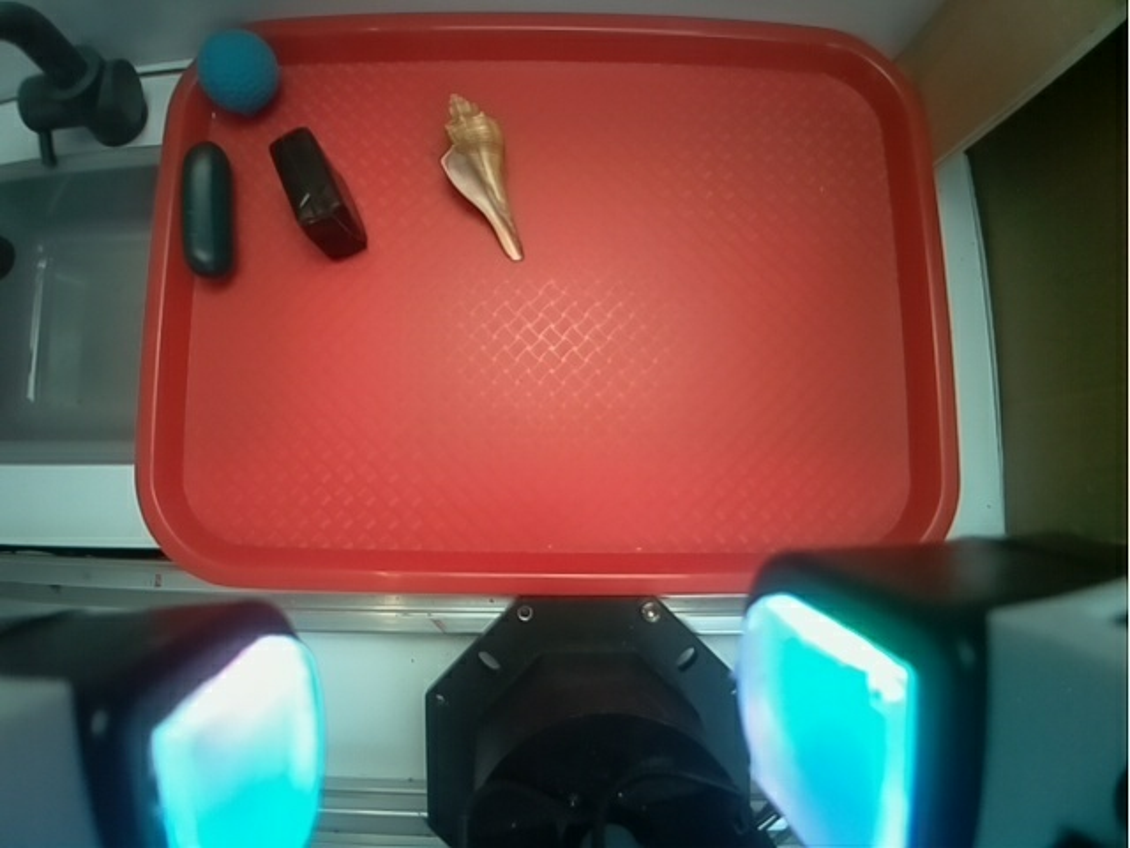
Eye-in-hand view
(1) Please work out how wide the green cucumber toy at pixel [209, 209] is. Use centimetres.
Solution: 2.3
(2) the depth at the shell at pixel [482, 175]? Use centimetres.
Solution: 28.3
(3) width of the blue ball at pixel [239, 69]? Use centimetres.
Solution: 4.1
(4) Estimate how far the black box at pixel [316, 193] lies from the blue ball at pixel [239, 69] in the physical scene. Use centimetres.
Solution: 9.0
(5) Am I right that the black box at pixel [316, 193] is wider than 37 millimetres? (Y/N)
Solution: N
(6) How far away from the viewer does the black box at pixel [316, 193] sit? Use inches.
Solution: 10.1
